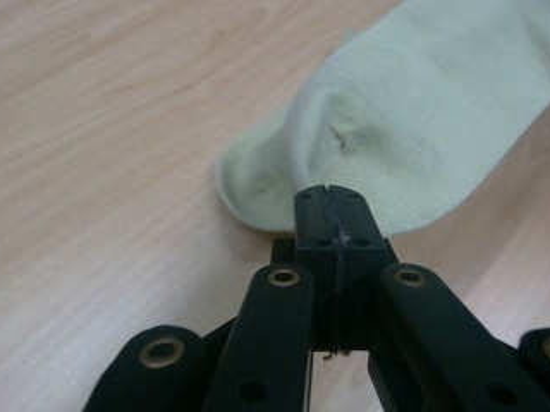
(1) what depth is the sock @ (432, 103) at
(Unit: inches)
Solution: 5.6 inches
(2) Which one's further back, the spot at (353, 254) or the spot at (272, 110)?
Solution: the spot at (272, 110)
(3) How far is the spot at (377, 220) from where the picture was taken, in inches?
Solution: 4.7 inches
